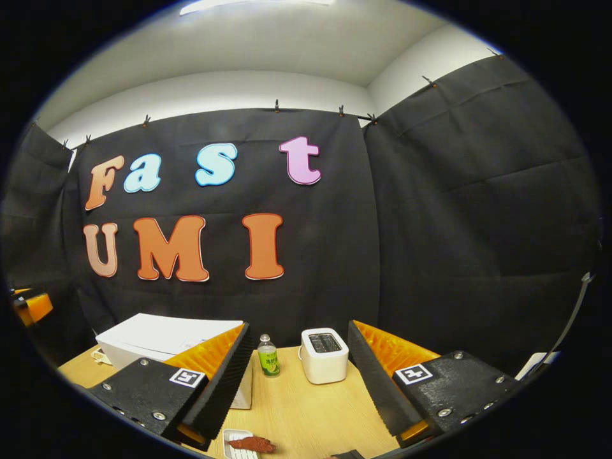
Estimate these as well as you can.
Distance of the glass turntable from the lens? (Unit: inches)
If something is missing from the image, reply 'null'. null
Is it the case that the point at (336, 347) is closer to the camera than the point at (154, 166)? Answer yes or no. Yes.
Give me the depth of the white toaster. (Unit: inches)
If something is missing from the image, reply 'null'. About 17.7 inches.
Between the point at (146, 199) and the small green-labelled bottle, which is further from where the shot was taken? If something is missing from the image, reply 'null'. The point at (146, 199).
